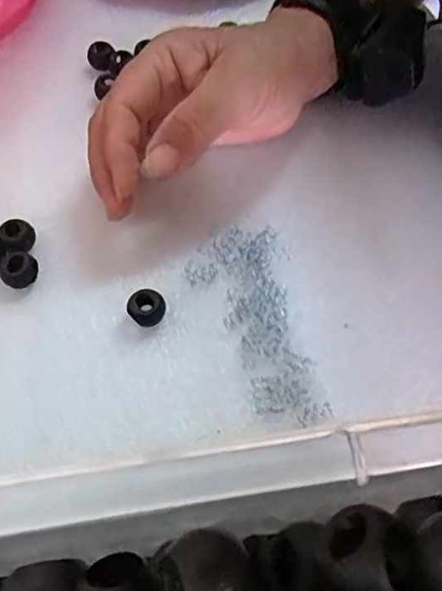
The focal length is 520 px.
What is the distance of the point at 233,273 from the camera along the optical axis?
0.265 metres

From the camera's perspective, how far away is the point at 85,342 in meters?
0.257

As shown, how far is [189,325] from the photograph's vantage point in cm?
25.6

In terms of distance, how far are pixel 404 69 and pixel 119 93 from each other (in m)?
0.156

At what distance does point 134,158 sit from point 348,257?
115 millimetres

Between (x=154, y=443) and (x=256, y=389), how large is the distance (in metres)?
0.050

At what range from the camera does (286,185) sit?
0.955ft

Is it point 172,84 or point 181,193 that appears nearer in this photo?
point 172,84

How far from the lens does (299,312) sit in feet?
0.831

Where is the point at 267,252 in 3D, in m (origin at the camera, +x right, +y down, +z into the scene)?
(0.024, -0.022, 0.270)

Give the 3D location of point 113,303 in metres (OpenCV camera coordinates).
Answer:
(-0.054, 0.004, 0.264)

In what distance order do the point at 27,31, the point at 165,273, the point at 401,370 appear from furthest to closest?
the point at 27,31 > the point at 165,273 > the point at 401,370

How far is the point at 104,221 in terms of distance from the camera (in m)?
0.288

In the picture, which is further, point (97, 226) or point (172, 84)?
point (97, 226)

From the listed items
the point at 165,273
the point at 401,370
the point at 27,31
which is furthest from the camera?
the point at 27,31

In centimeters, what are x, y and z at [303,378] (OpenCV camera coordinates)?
(3.8, 3.8, 23.9)

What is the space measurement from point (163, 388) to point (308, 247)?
10.2cm

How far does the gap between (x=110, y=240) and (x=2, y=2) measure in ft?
0.541

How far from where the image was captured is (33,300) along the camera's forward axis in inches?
10.42

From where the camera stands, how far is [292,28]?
0.872ft

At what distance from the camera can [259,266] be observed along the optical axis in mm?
266

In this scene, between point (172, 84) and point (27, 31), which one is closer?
point (172, 84)
